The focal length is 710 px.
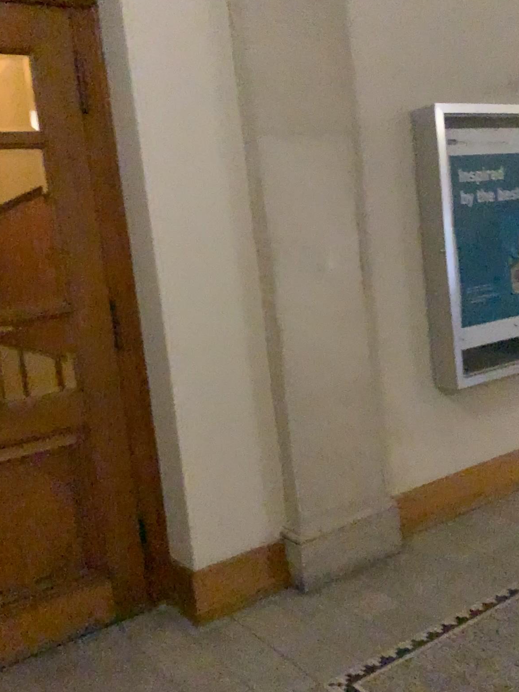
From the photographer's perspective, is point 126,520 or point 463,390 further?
point 463,390

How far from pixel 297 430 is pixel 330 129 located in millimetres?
1402

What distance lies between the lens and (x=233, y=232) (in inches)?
124

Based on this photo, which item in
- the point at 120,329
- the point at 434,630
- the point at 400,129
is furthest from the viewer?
the point at 400,129

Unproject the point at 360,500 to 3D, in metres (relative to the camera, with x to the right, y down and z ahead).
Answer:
(0.49, 0.75, 3.47)

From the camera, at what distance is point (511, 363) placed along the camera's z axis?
4089 millimetres

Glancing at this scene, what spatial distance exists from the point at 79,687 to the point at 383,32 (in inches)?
129

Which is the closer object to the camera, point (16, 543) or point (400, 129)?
point (16, 543)

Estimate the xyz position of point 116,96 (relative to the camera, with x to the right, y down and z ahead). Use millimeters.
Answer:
(-597, -1046, 2947)

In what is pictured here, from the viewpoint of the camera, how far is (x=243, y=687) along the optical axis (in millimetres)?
2610

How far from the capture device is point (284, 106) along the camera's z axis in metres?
3.10

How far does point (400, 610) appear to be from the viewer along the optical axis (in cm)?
299

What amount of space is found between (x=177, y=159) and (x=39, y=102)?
0.60 meters

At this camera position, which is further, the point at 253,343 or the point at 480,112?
the point at 480,112

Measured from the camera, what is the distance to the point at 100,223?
3.07 m

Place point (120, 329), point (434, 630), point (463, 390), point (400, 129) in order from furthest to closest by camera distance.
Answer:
point (463, 390) > point (400, 129) > point (120, 329) > point (434, 630)

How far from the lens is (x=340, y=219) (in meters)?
3.33

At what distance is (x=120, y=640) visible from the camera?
120 inches

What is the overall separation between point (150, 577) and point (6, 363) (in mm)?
1179

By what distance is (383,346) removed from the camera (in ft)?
12.0

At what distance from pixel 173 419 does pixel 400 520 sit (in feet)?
4.57

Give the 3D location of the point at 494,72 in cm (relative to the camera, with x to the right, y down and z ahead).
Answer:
(135, -157, 398)

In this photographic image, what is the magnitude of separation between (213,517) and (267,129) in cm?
172
